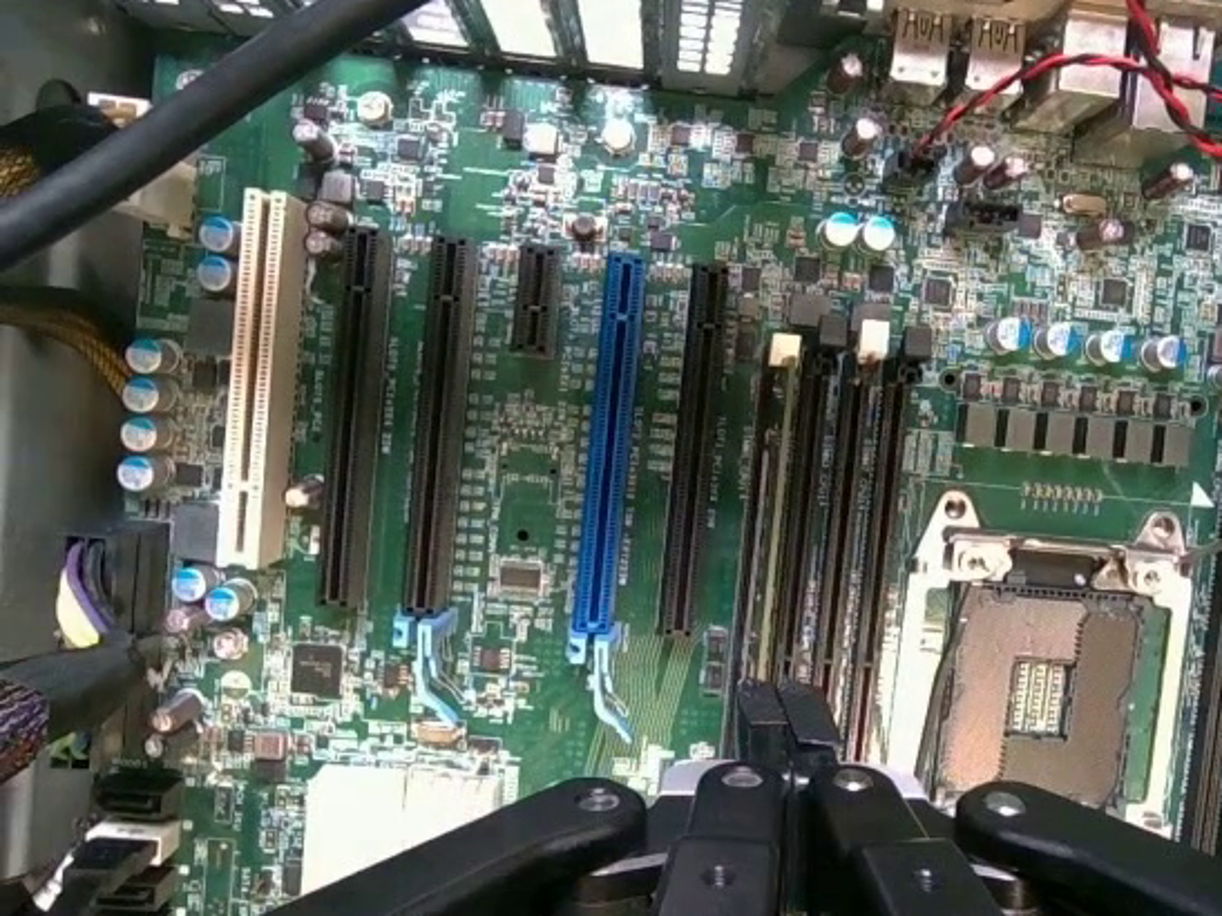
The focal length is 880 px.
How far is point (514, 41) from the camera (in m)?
0.201
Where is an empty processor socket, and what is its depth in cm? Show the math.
Position in the image: (1051, 673)
Edges: (936, 690), (1127, 709)
Apparent size = √((1127 - 936)² + (709 - 690)²) = 192 px
Real size ≈ 5.1 cm
Depth = focal length · real size / apparent size = 880 · 5.1 / 192 = 23.4 cm
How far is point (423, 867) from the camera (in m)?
0.087
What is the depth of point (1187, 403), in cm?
22.7
